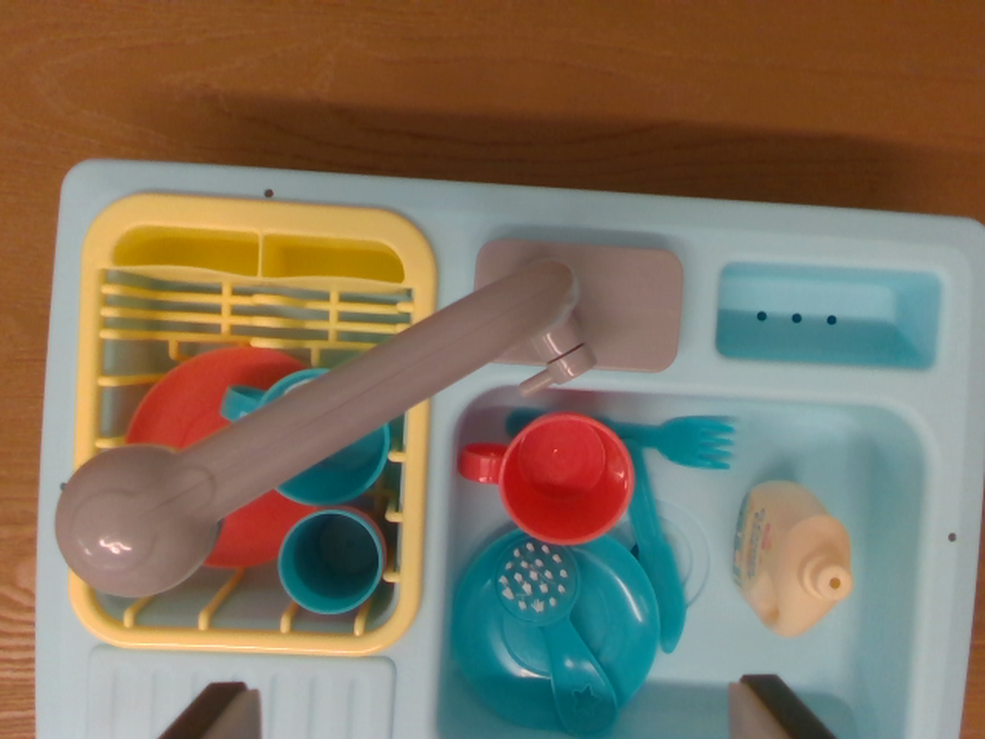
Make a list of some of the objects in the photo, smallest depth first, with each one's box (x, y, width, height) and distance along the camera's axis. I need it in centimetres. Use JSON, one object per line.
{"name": "gray toy faucet", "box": [55, 260, 541, 337], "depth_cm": 18.8}
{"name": "beige soap bottle", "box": [733, 480, 120, 156], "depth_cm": 37.6}
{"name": "teal cup", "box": [220, 368, 171, 137], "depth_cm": 40.0}
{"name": "red plate", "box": [126, 346, 191, 222], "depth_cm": 40.4}
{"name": "yellow dish rack", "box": [69, 194, 367, 460], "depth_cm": 41.1}
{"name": "teal cup", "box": [279, 507, 107, 107], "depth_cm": 41.8}
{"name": "teal slotted spoon", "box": [497, 539, 122, 197], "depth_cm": 42.7}
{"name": "light blue toy sink", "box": [37, 162, 948, 577], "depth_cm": 43.0}
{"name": "teal plate", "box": [451, 530, 208, 201], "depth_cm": 44.8}
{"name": "red cup", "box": [459, 413, 175, 132], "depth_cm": 44.8}
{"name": "teal fork", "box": [506, 408, 228, 62], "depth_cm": 44.8}

